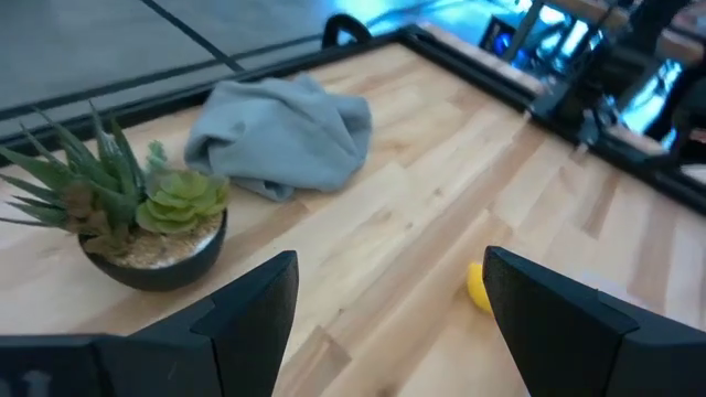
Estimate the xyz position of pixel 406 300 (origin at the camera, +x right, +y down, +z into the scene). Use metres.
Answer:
(0.048, 0.094, 0.342)

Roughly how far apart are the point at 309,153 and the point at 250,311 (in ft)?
1.078

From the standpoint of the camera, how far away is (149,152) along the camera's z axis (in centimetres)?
39.4

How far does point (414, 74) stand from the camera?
67.4 cm

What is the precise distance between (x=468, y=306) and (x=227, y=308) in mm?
326

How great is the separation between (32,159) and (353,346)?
26.7cm

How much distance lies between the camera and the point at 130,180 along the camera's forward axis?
0.249 metres

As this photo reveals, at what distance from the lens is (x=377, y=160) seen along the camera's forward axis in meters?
0.476

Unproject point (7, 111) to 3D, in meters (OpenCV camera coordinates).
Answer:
(-1.500, -0.388, 1.521)

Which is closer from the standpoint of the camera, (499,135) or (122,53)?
(499,135)

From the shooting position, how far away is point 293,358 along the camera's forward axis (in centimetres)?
28.3

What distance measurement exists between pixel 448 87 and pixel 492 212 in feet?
1.022

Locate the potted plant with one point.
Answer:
[139, 215]

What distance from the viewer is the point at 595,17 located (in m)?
1.544

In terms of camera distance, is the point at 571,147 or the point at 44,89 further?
the point at 44,89

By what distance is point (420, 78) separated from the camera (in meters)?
0.669

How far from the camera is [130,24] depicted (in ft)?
7.271
